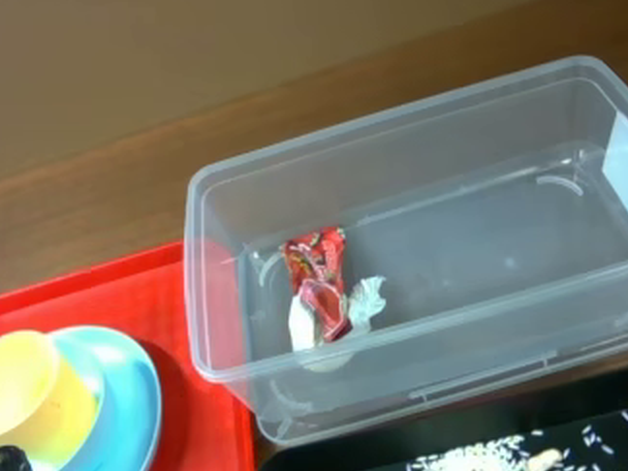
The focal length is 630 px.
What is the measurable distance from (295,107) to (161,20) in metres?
0.156

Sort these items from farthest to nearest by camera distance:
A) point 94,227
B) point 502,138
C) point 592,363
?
point 94,227 > point 502,138 > point 592,363

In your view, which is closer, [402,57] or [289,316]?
[289,316]

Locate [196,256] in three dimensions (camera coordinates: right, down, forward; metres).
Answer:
(-0.078, 0.014, 0.427)

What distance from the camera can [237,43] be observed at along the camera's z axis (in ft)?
2.139

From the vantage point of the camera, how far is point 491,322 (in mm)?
360

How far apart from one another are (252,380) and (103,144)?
0.435 meters

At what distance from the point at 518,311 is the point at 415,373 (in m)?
0.084

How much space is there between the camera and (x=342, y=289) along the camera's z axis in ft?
1.528

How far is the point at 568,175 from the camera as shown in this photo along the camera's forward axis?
506 mm

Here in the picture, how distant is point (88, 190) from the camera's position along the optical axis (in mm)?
666

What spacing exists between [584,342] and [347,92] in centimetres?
36.1

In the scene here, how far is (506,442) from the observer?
390 mm

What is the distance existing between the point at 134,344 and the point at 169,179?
207 mm

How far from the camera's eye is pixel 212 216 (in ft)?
1.567

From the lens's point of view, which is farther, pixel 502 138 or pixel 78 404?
pixel 502 138

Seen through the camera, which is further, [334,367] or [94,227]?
[94,227]

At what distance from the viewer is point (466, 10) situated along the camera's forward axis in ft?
2.189

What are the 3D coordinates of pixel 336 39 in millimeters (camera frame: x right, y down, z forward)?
(24, -206, 667)

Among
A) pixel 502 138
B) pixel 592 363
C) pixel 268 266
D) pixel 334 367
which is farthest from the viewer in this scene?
pixel 268 266

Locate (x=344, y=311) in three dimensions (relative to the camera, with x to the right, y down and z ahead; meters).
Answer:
(0.022, 0.053, 0.442)

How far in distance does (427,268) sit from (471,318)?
14.1 cm

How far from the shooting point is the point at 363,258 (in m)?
0.511
